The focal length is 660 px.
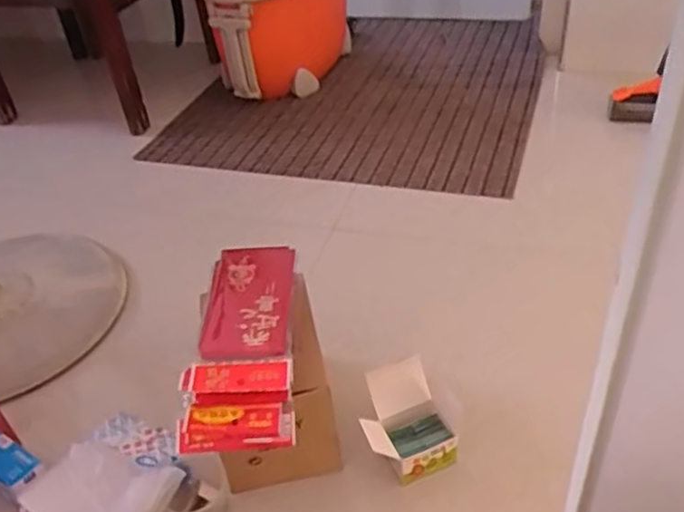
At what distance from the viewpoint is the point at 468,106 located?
1397 millimetres

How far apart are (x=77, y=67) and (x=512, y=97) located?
1101mm

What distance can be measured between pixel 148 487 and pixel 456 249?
603 millimetres

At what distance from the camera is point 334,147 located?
1334 millimetres

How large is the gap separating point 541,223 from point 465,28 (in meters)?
0.770

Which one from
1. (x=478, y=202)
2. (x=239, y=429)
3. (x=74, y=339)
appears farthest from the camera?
(x=478, y=202)

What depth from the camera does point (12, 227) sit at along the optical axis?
120.3cm

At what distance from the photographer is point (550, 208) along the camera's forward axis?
1159 mm

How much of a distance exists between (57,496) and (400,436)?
387 millimetres

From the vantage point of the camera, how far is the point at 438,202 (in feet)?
3.845

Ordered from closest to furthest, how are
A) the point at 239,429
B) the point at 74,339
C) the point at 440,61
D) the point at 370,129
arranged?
1. the point at 239,429
2. the point at 74,339
3. the point at 370,129
4. the point at 440,61

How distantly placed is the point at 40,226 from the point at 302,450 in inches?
28.24

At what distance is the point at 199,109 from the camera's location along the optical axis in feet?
4.737

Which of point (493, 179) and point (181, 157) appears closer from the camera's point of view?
point (493, 179)

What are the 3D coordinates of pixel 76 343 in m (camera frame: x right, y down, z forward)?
(-0.398, 0.132, 0.992)

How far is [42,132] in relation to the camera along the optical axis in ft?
5.443

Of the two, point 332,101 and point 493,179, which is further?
point 332,101

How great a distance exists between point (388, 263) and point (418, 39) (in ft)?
2.749

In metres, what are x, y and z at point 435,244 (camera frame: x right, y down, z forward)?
(0.153, -0.019, 1.087)

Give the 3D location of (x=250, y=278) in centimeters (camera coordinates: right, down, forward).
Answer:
(-10.4, 2.6, 75.4)

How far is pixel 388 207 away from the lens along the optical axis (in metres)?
1.170

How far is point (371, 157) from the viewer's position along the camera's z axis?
1.295m

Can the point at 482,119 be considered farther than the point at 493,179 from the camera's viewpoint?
Yes
